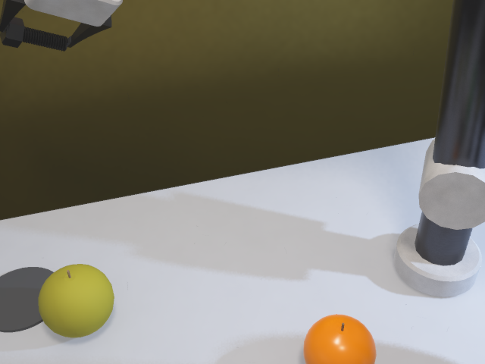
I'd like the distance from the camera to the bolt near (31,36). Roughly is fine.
708 mm

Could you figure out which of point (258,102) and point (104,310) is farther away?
point (258,102)

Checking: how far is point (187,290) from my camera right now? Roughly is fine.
704 mm

